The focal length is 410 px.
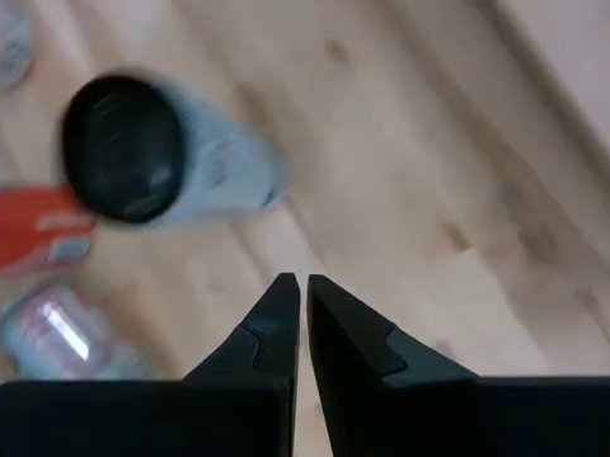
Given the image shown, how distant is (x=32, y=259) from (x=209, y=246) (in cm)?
11.6

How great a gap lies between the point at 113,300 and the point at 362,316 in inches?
11.33

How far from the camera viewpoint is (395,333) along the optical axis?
7.4 cm

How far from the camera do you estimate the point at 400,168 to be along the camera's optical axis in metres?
0.27

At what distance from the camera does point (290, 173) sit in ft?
0.94

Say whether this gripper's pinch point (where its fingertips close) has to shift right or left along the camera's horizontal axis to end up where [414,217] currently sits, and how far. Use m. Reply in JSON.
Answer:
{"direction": "right", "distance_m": 0.069}

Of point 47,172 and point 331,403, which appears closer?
point 331,403

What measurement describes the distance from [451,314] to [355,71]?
6.72 inches

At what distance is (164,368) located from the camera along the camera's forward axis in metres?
0.31

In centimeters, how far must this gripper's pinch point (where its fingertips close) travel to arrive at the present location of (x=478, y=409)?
7.5

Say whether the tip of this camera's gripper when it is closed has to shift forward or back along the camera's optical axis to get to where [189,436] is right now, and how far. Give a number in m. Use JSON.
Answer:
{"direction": "back", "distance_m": 0.075}

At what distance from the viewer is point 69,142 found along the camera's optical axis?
139 millimetres

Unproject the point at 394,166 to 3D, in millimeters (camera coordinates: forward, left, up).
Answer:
(275, -58, 40)

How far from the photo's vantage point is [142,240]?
1.007 ft

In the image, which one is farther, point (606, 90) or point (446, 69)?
point (446, 69)

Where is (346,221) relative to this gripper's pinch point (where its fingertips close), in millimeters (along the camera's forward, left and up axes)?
(172, -26, 23)

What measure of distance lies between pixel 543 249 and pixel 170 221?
228mm

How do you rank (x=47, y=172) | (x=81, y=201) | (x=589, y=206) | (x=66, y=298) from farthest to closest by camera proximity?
(x=47, y=172) > (x=66, y=298) > (x=589, y=206) > (x=81, y=201)

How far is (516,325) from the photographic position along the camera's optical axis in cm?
26.9

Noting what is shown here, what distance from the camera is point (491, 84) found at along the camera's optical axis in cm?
26.2

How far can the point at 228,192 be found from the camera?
0.17 metres

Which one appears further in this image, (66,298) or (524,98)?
(66,298)

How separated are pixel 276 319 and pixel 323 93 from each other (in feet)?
0.75

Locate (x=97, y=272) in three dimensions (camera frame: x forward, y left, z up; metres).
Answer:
(0.315, 0.165, -0.035)

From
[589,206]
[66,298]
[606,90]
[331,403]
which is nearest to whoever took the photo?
[331,403]

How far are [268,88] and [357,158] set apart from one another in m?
0.08

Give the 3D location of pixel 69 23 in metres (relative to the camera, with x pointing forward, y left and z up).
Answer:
(0.307, 0.186, 0.162)
